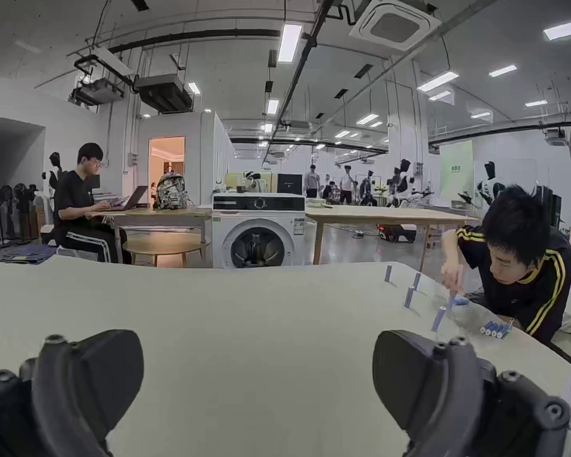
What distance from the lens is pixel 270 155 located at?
24.649ft

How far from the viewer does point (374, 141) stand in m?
7.75

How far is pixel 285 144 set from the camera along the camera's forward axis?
742.7 cm

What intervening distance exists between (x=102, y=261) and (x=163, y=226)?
538mm

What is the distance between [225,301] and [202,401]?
362 millimetres

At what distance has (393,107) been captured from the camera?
5718 millimetres

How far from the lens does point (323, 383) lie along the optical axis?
1.142 ft

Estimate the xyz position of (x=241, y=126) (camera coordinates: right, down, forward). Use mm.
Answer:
(-1452, -3542, 7267)

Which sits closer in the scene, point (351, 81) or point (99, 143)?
point (99, 143)

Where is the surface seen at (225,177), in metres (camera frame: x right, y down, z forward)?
(-1.880, -1.621, 6.928)

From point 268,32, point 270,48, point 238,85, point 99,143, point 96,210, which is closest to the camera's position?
point 96,210

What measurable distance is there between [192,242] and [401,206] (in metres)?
3.72

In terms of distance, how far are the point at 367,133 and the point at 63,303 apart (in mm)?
8990

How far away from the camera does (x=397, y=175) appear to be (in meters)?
4.09

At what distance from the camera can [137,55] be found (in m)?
3.90

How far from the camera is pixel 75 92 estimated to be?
3.13 metres

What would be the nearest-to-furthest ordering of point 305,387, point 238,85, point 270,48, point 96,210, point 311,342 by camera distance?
1. point 305,387
2. point 311,342
3. point 96,210
4. point 270,48
5. point 238,85

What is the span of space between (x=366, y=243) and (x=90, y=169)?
13.601 ft

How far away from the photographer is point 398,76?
5.26 meters

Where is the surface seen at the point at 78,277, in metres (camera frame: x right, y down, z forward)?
(-0.778, 0.195, 0.602)

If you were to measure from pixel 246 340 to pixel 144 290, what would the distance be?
0.41 metres

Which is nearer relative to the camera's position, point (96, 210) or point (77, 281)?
point (77, 281)

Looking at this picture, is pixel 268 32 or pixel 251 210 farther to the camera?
pixel 268 32
